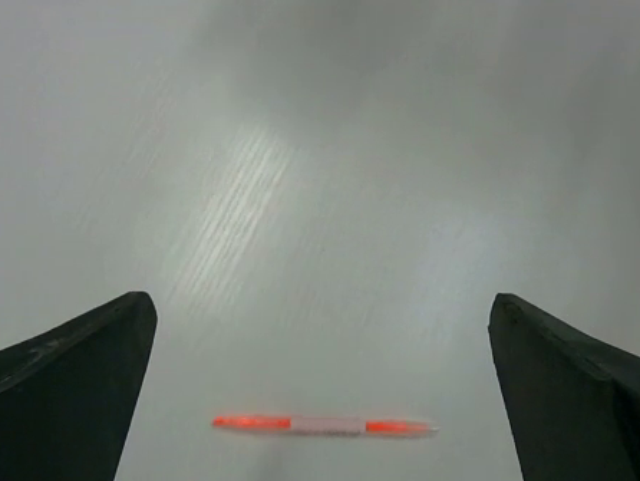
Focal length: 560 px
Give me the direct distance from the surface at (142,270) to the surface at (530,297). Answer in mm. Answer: 270mm.
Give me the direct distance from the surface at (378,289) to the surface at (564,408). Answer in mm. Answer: 278mm.
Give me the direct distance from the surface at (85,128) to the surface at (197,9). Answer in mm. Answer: 115mm.
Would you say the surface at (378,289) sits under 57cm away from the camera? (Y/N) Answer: Y.
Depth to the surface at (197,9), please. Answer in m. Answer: 0.391m.
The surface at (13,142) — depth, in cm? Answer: 34.1cm.
